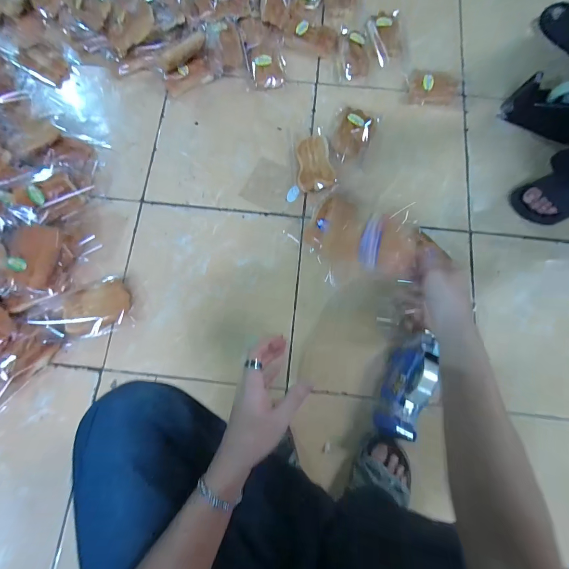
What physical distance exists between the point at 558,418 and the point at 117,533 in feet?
2.752

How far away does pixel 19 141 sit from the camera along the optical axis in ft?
2.491

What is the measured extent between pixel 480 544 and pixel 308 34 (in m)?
1.152

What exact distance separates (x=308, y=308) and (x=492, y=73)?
84.8 centimetres

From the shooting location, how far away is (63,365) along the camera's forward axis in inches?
26.06

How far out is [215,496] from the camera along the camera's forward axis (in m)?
0.299

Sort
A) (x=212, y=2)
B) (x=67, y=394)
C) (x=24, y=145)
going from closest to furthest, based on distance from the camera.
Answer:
1. (x=67, y=394)
2. (x=24, y=145)
3. (x=212, y=2)

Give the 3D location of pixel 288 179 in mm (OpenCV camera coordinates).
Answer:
(9, -265, 770)

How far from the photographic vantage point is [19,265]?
2.068 ft

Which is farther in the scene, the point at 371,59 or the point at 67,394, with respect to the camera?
the point at 371,59

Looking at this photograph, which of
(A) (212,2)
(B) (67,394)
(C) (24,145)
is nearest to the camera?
(B) (67,394)

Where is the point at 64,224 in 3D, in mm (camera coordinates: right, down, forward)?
(-507, -139, 703)

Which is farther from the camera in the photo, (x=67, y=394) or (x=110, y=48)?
(x=110, y=48)

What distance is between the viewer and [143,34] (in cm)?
84.5

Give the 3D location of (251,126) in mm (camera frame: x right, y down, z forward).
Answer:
(-90, -429, 829)

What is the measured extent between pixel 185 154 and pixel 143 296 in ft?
1.260

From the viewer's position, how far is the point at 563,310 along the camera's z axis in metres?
0.698

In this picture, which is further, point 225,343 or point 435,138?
point 435,138

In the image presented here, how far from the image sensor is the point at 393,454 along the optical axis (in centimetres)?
59.5

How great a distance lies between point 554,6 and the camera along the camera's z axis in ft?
2.981

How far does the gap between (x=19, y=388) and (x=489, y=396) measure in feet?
2.732

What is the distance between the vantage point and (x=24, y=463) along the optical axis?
2.077 ft

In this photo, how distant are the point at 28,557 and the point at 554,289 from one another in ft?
4.085
